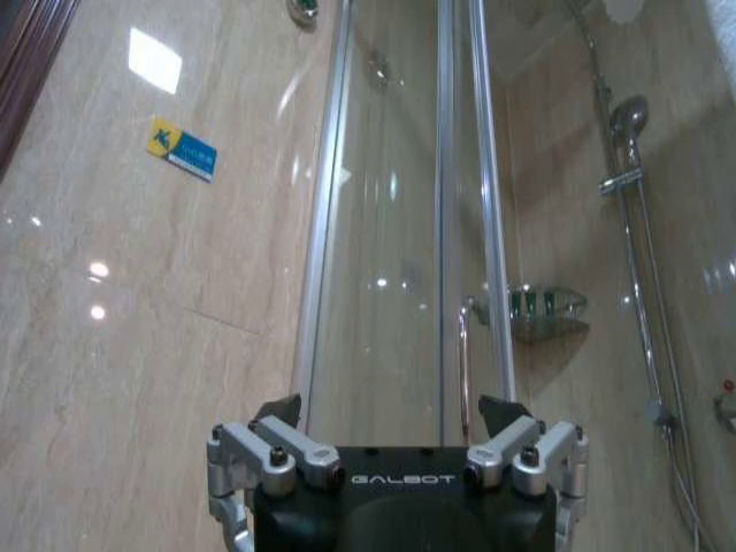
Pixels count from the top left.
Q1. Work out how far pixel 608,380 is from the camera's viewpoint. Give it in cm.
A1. 107.2

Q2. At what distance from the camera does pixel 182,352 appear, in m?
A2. 0.658

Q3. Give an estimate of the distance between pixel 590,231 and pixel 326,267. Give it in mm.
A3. 904

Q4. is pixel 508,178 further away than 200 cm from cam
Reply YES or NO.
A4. NO

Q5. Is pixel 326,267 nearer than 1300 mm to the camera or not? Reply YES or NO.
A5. YES

